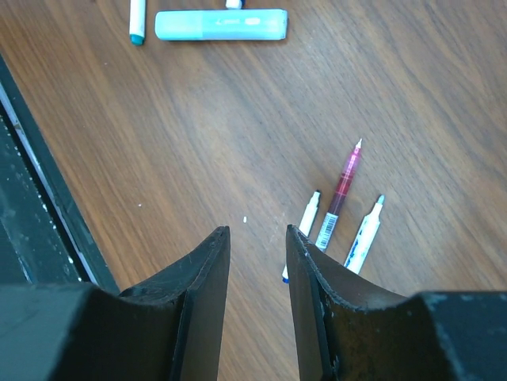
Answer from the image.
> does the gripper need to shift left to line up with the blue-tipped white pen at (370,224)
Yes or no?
No
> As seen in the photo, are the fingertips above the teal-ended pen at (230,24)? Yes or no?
No
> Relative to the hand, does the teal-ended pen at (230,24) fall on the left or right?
Left
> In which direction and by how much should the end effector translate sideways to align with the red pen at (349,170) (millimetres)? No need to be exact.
Right 73 millimeters
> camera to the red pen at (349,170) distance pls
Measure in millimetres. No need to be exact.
About 250 millimeters
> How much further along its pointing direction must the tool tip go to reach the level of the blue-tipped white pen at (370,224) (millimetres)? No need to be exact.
About 59 millimeters
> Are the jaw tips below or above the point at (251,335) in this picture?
Above
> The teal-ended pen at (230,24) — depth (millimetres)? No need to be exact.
About 259 millimeters
